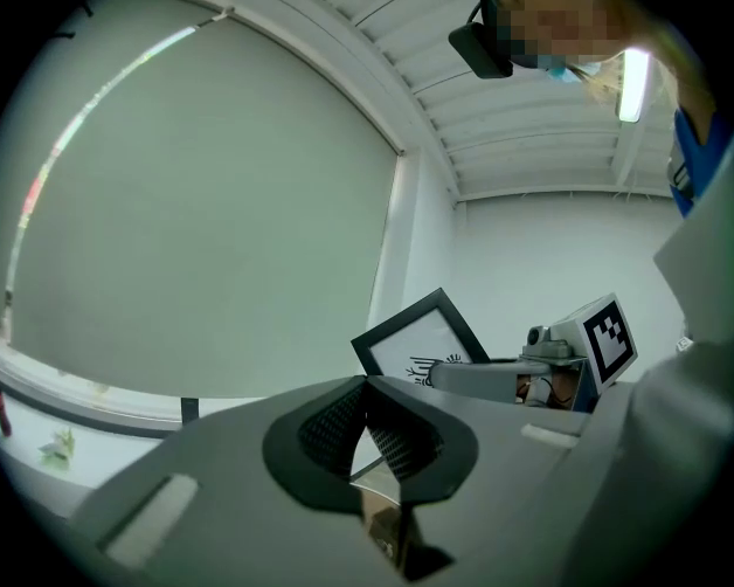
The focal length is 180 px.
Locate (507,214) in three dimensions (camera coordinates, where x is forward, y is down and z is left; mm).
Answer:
(1780, -994, -1788)

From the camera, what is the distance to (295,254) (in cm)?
81.9

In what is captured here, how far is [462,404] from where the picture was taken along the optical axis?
0.06 m

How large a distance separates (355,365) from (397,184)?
1540mm

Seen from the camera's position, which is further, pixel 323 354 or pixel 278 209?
pixel 323 354

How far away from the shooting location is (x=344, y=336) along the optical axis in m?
1.09

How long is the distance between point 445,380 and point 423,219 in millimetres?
1477

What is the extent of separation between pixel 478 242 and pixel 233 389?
2619mm

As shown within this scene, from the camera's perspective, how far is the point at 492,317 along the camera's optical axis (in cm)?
170.6

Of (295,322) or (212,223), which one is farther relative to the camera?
(295,322)

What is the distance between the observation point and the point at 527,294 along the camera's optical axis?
1.53 metres

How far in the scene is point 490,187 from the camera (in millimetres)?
1818

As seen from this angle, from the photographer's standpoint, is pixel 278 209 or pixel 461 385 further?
pixel 278 209

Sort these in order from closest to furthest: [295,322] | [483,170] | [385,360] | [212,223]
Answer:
[385,360] < [212,223] < [295,322] < [483,170]

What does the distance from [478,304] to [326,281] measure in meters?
1.73

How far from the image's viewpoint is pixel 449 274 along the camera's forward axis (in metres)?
1.96

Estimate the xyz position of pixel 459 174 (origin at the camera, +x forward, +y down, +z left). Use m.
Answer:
(1.903, -1.557, -1.225)

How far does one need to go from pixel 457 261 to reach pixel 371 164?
153.1cm

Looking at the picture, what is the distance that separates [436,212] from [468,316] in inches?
47.15

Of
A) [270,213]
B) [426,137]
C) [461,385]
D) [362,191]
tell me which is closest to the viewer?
[461,385]

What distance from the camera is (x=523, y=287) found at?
157.7 cm

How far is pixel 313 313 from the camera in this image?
0.92 m

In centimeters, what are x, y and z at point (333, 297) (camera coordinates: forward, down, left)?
(101.5, 2.4, 19.3)
